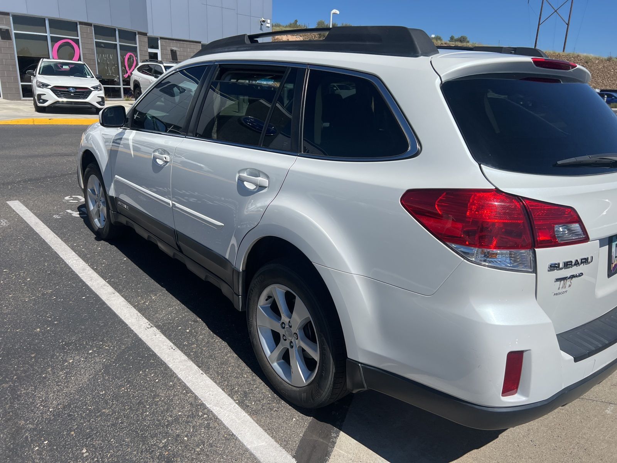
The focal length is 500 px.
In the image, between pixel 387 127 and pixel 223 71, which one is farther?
pixel 223 71

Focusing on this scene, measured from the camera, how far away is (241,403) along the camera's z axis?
273 cm

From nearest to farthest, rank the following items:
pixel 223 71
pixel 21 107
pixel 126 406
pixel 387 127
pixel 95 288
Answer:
pixel 387 127, pixel 126 406, pixel 223 71, pixel 95 288, pixel 21 107

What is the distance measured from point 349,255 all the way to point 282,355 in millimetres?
904

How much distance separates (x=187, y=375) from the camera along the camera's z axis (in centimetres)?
294

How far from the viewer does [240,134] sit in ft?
9.86

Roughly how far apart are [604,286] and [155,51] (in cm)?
2536

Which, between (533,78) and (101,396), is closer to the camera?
(533,78)

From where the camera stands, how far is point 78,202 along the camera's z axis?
6480mm

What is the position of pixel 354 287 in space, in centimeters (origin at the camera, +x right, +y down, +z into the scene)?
(20, 24, 216)

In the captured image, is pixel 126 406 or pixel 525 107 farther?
pixel 126 406

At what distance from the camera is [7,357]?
9.98 ft

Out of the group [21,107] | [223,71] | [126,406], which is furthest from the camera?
[21,107]

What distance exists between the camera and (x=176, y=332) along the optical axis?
11.2 ft

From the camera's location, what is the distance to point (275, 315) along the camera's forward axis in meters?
2.80

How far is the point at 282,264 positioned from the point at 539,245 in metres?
1.24

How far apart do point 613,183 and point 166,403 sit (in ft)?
7.97

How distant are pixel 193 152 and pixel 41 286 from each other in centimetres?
187

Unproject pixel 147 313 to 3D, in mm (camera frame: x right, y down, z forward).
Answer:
(-1184, 601, 3670)

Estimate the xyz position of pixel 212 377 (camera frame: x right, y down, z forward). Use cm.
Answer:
(-57, 86, 295)

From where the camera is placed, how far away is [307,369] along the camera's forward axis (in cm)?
262

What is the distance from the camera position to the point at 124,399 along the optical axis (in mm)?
2717

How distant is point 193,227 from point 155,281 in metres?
1.16
